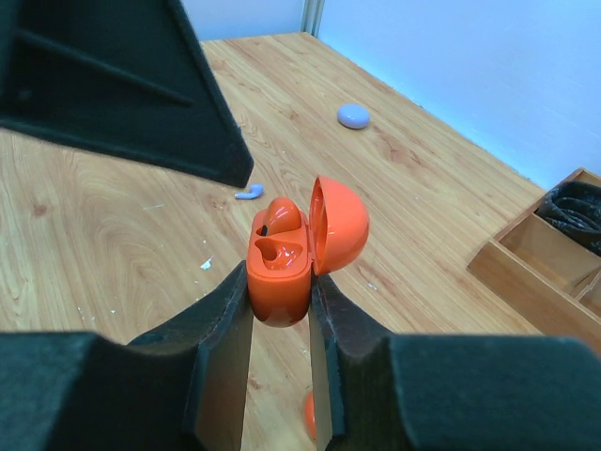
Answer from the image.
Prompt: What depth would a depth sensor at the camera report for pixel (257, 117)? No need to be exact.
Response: Pixel (257, 117) lies at roughly 54 centimetres from the camera.

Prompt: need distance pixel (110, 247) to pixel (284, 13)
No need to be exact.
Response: Pixel (284, 13) lies at a distance from pixel (110, 247) of about 67 centimetres.

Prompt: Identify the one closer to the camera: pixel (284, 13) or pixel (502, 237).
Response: Of pixel (284, 13) and pixel (502, 237), the lower depth value goes to pixel (502, 237).

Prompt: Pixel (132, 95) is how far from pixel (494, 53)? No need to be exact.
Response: The direct distance between pixel (494, 53) and pixel (132, 95) works out to 61 centimetres.

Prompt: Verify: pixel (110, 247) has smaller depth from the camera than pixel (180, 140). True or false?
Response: False

